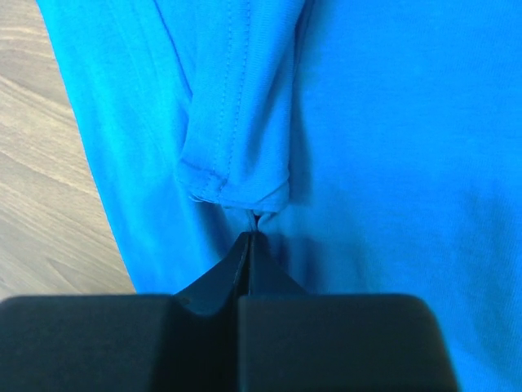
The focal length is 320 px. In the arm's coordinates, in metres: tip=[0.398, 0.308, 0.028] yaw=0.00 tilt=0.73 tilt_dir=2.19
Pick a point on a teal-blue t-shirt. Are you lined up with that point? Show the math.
Teal-blue t-shirt: pixel (357, 124)
Going straight down, the gripper lands at: (251, 240)
Gap right in the picture ≈ 0.046 m
Gap up in the picture ≈ 0.053 m
Picture right, in the arm's axes = (cos(yaw), sin(yaw)) = (cos(0.00), sin(0.00)) = (1.000, 0.000)
Picture up, in the arm's axes = (-sin(yaw), cos(yaw)) = (0.000, 1.000)
Move = gap right * picture right + gap up * picture up = 0.046 * (1.000, 0.000) + 0.053 * (0.000, 1.000) = (0.046, 0.053) m
New position = tip + move = (0.398, 0.308) + (0.046, 0.053) = (0.444, 0.361) m
Distance to move = sqrt(0.046^2 + 0.053^2) = 0.070 m
Lined up (within 0.02 m)? 0.070 >= 0.02, so no
